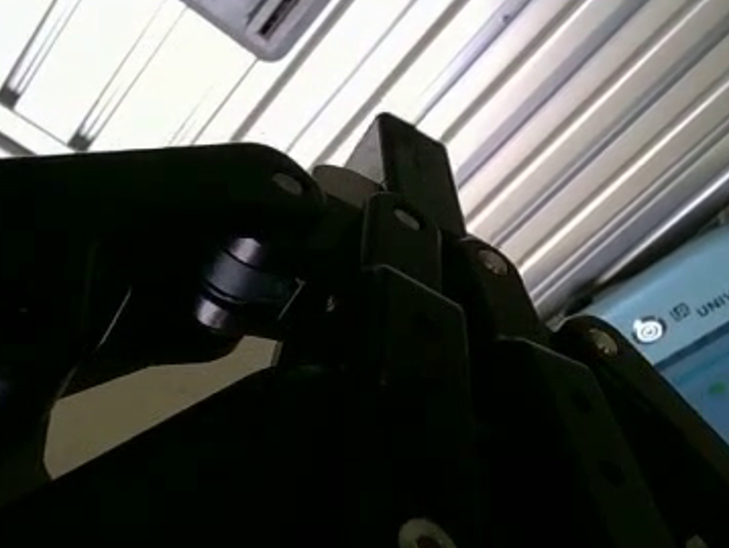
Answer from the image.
<question>How far is point (x=715, y=129) from where the picture was taken? Tell me briefly.</question>
<answer>Looks like 38.2 centimetres.</answer>
<question>How far is it from point (x=715, y=129) over to point (x=636, y=532)? Tell me briefly.</question>
<answer>Looks like 34.9 centimetres.</answer>
<question>From where the camera sits, does point (x=719, y=196) lie nearer than point (x=561, y=345)?</question>
<answer>no</answer>
<question>Which of these is closer to the viewer: point (x=636, y=532) or point (x=644, y=92)? Tell me briefly.</question>
<answer>Closer: point (x=636, y=532)</answer>
<question>distance camera point (x=428, y=1)
Tell me briefly.</question>
<answer>Estimated at 34.6 centimetres.</answer>
